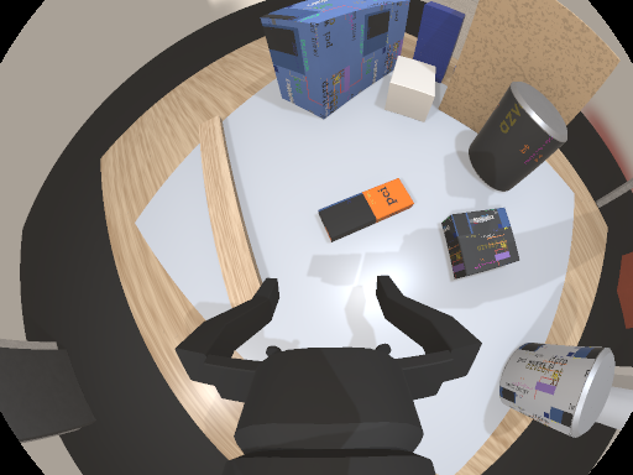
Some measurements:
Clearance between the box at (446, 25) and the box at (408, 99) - 3.8 centimeters
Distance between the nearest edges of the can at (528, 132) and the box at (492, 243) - 3.2 centimeters
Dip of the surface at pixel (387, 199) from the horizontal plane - 0°
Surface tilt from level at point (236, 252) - 0°
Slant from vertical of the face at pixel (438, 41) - 0°
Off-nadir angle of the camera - 17°
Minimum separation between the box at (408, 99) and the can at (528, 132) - 6.3 centimeters
